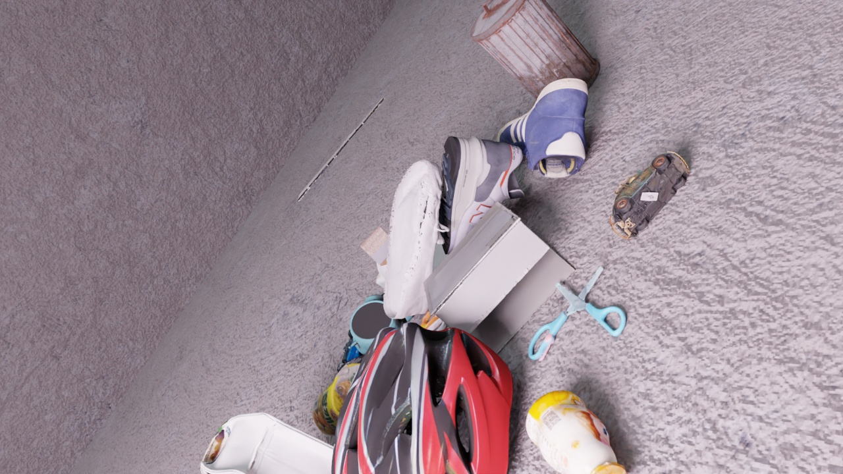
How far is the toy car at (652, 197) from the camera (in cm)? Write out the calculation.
Edge pixels: (680, 156), (613, 230)
Actual size parallel to the image plane ≈ 11.7 cm
Size in pixels = √((680 − 613)² + (230 − 156)²) = 100 px
Focal length ≈ 600 px
Distance from the camera = focal length × actual size / size in pixels = 600 × 11.7 / 100 = 70.2 cm
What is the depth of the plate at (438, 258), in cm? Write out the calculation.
Edge pixels: (367, 254), (445, 254)
Actual size parallel to the image plane ≈ 13.7 cm
Size in pixels = 445 − 367 = 78 px
Distance from the camera = focal length × actual size / size in pixels = 600 × 13.7 / 78 = 105.4 cm
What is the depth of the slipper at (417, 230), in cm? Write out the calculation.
Edge pixels: (420, 160), (407, 317)
Actual size parallel to the image plane ≈ 24.1 cm
Size in pixels = √((420 − 407)² + (317 − 160)²) = 158 px
Distance from the camera = focal length × actual size / size in pixels = 600 × 24.1 / 158 = 91.5 cm
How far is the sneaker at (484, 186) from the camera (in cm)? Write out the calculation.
Edge pixels: (448, 136), (448, 253)
Actual size parallel to the image plane ≈ 18.1 cm
Size in pixels = 253 − 136 = 117 px
Distance from the camera = focal length × actual size / size in pixels = 600 × 18.1 / 117 = 92.8 cm
